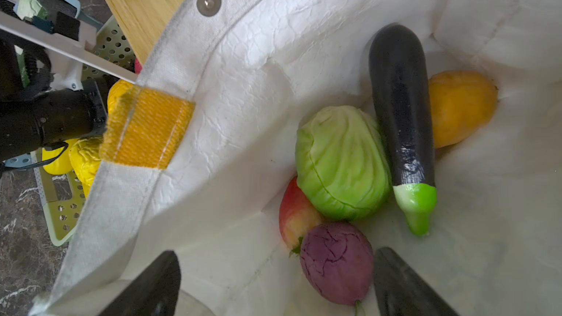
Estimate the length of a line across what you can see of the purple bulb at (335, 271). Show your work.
True size: about 5.5 cm
Edge pixels: (319, 293), (363, 235)
Size in pixels = sqrt((363 - 319)^2 + (293 - 235)^2) = 73 px
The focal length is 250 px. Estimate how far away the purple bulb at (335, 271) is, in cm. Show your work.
Distance from the camera = focal length * true size / size in pixels = 250 * 5.5 / 73 = 18.8 cm
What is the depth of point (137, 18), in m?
0.21
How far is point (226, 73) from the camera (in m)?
0.16
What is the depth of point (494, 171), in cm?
18.8
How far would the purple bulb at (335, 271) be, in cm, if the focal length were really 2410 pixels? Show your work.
Distance from the camera = focal length * true size / size in pixels = 2410 * 5.5 / 73 = 181.6 cm
